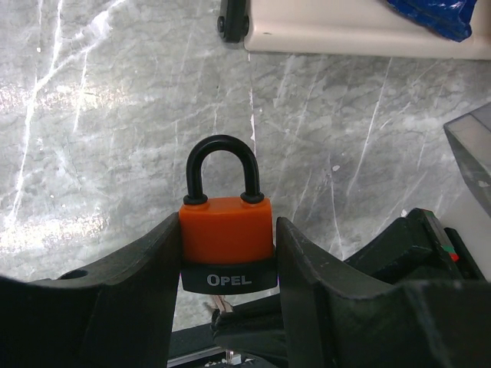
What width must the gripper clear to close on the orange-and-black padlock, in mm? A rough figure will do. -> 40
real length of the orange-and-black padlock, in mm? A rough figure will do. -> 71
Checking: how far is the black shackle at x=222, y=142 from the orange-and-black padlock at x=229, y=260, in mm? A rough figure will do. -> 52
